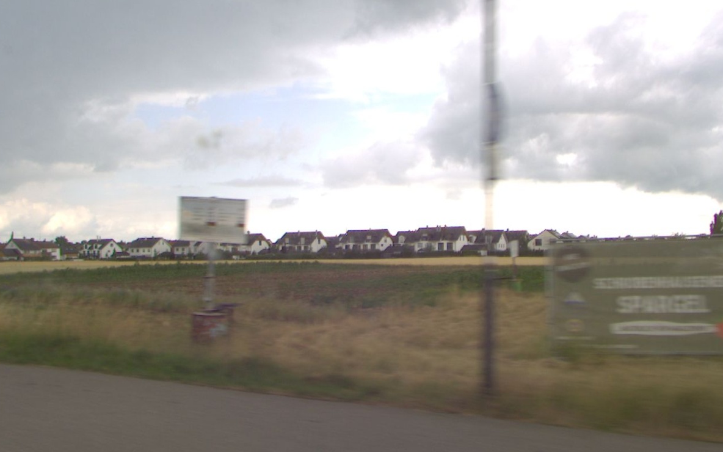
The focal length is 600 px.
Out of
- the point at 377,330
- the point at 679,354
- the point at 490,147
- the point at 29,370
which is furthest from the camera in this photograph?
the point at 377,330

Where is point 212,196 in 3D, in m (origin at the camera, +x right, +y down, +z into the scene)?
(-2.46, -0.47, 9.88)

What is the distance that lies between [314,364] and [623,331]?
5.09 metres

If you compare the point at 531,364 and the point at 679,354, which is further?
the point at 679,354

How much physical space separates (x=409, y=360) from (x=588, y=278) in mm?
3249

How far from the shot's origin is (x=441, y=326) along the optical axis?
15150mm

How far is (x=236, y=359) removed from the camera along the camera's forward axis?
797 cm

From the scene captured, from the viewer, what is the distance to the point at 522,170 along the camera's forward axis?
5981 mm

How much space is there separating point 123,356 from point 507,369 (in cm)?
557

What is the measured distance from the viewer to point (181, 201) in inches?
393

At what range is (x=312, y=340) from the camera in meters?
11.9

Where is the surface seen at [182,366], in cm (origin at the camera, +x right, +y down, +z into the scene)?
(-241, 182, 792)

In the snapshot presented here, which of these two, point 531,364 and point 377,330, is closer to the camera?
point 531,364

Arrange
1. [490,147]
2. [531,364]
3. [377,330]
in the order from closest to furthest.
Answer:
[490,147], [531,364], [377,330]

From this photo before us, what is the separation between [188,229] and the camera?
32.8ft

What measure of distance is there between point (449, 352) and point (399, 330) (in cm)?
305

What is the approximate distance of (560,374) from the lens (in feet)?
25.0

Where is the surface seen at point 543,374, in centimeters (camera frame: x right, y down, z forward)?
(233, 183, 761)

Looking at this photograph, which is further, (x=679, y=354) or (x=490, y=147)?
(x=679, y=354)

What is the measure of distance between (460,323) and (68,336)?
9.52 m

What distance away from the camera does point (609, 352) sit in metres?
9.42

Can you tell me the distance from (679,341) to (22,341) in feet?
35.5

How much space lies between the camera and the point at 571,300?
9733mm
